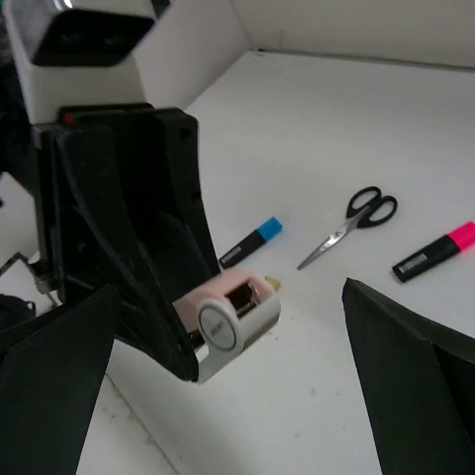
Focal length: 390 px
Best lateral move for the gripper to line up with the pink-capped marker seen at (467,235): right.
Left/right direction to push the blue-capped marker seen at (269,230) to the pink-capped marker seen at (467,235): right.
